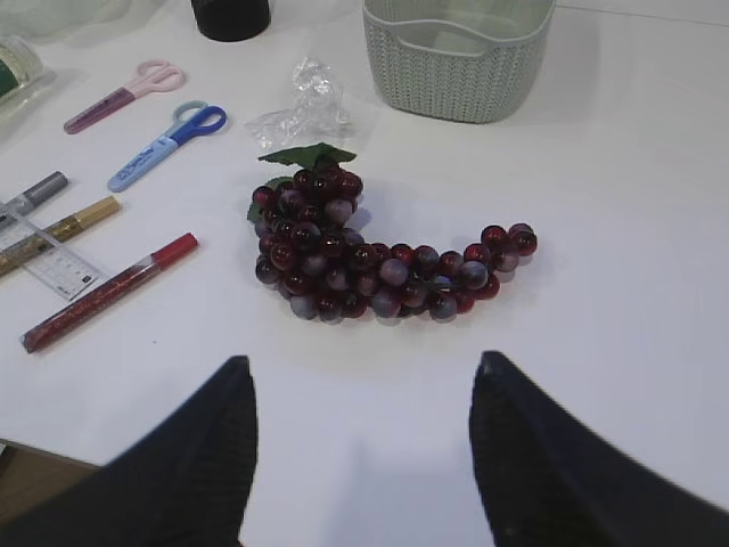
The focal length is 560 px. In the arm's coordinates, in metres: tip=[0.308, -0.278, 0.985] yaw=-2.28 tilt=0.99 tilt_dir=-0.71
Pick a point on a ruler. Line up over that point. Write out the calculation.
Ruler: pixel (64, 272)
Where the gripper would land: (354, 514)
Offset right in the picture ~ -0.207 m
Offset up in the picture ~ 0.164 m
Picture right, in the arm's axes = (cos(yaw), sin(yaw)) = (cos(-2.28), sin(-2.28)) = (-0.651, -0.759)
Picture up, in the arm's axes = (-sin(yaw), cos(yaw)) = (0.759, -0.651)
Move = offset right * picture right + offset up * picture up = -0.207 * (-0.651, -0.759) + 0.164 * (0.759, -0.651) = (0.259, 0.050) m
Goal = tip + move = (0.308, -0.278) + (0.259, 0.050) = (0.567, -0.228) m
Length of the move = sqrt(0.259**2 + 0.050**2) = 0.264 m
Lined up to begin with (within 0.02 m)? 0.264 >= 0.02, so no
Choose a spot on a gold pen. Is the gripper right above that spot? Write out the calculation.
Gold pen: pixel (66, 228)
Where the gripper would land: (354, 514)
Offset right in the picture ~ -0.215 m
Offset up in the picture ~ 0.203 m
Picture right, in the arm's axes = (cos(yaw), sin(yaw)) = (cos(-2.28), sin(-2.28)) = (-0.651, -0.759)
Picture up, in the arm's axes = (-sin(yaw), cos(yaw)) = (0.759, -0.651)
Move = offset right * picture right + offset up * picture up = -0.215 * (-0.651, -0.759) + 0.203 * (0.759, -0.651) = (0.294, 0.031) m
Goal = tip + move = (0.308, -0.278) + (0.294, 0.031) = (0.602, -0.247) m
Length of the move = sqrt(0.294**2 + 0.031**2) = 0.296 m
Lined up (within 0.02 m)? 0.296 >= 0.02, so no
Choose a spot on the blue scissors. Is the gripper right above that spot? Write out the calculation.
Blue scissors: pixel (186, 128)
Where the gripper would land: (354, 514)
Offset right in the picture ~ -0.146 m
Offset up in the picture ~ 0.318 m
Picture right, in the arm's axes = (cos(yaw), sin(yaw)) = (cos(-2.28), sin(-2.28)) = (-0.651, -0.759)
Picture up, in the arm's axes = (-sin(yaw), cos(yaw)) = (0.759, -0.651)
Move = offset right * picture right + offset up * picture up = -0.146 * (-0.651, -0.759) + 0.318 * (0.759, -0.651) = (0.336, -0.096) m
Goal = tip + move = (0.308, -0.278) + (0.336, -0.096) = (0.644, -0.374) m
Length of the move = sqrt(0.336**2 + (-0.096)**2) = 0.349 m
Lined up (within 0.02 m)? 0.349 >= 0.02, so no
